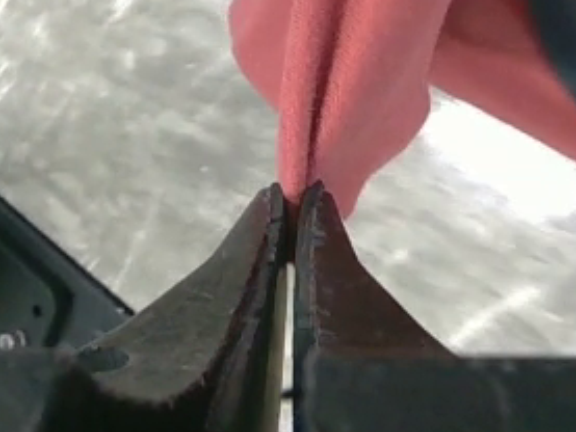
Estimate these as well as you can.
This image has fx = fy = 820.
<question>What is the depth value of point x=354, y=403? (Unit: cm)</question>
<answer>3 centimetres.</answer>
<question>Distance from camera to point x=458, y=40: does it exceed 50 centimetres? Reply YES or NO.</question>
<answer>NO</answer>
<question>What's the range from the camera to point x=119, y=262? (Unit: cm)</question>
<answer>39 centimetres, roughly.</answer>
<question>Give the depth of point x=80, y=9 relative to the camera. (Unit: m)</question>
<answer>It's 0.37 metres away.</answer>
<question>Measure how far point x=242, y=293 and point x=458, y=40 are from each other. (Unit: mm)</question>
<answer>About 181 millimetres, straight-line.</answer>
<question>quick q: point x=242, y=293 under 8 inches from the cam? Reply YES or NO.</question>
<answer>YES</answer>
